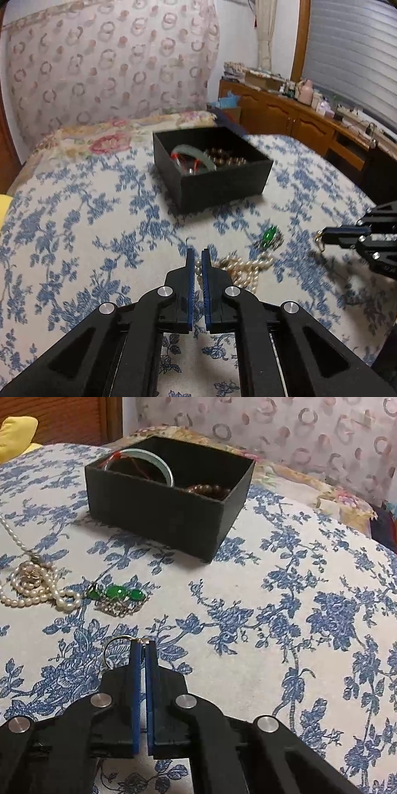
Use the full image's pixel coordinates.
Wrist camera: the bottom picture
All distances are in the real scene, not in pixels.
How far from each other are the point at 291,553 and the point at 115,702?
0.717 feet

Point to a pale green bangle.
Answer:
(143, 461)

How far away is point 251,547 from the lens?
0.787 ft

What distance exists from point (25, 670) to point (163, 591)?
0.11 meters

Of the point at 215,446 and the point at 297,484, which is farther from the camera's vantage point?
the point at 215,446

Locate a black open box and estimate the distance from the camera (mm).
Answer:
(166, 515), 198 mm

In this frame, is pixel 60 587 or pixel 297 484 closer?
pixel 60 587

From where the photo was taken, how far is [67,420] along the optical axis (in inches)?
33.72

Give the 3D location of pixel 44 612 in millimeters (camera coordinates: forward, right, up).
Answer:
(156, -104, -13)

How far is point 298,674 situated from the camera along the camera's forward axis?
6.30 inches

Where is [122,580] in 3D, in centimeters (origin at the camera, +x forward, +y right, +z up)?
(18.8, -5.6, 1.1)

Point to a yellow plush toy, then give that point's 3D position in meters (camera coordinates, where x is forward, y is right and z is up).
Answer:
(8, 442), at (0.441, -0.455, 0.391)

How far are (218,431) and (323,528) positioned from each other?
1929 millimetres

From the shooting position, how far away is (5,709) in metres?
0.11

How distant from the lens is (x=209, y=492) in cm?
28.0

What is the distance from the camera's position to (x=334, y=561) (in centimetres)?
25.4

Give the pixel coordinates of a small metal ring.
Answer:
(116, 650)

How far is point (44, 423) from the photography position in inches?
29.57

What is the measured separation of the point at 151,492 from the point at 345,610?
19.3 cm

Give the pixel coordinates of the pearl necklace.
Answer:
[34,582]

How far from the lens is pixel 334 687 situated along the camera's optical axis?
15.7cm

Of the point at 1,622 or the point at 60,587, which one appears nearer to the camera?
the point at 1,622
